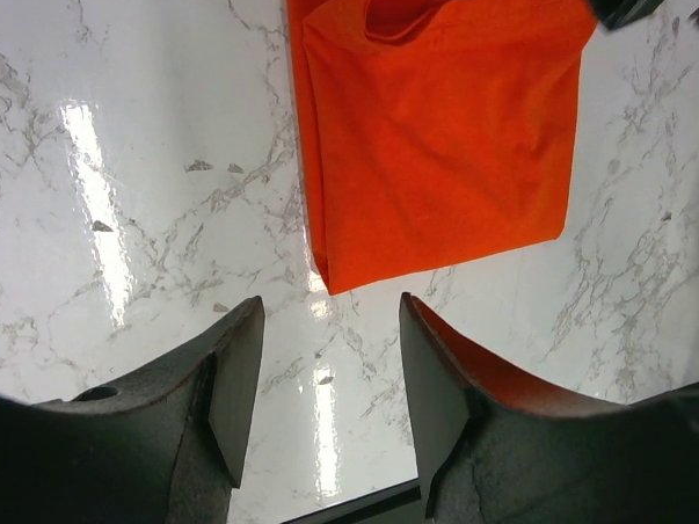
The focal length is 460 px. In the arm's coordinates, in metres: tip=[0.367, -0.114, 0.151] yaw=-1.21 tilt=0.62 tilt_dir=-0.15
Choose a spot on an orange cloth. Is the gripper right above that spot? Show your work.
Orange cloth: at (437, 72)
Spot straight below the gripper: (254, 205)
Offset right in the picture ≈ 0.106 m
Offset up in the picture ≈ 0.075 m
Picture right, in the arm's axes = (cos(yaw), sin(yaw)) = (cos(-1.21), sin(-1.21)) = (0.353, -0.936)
Picture up, in the arm's axes = (-sin(yaw), cos(yaw)) = (0.936, 0.353)
Move = offset right * picture right + offset up * picture up = 0.106 * (0.353, -0.936) + 0.075 * (0.936, 0.353) = (0.108, -0.073) m
New position = tip + move = (0.367, -0.114) + (0.108, -0.073) = (0.475, -0.187) m
Length of the move = sqrt(0.108^2 + (-0.073)^2) = 0.130 m
Lined up (within 0.02 m)? 0.130 >= 0.02, so no
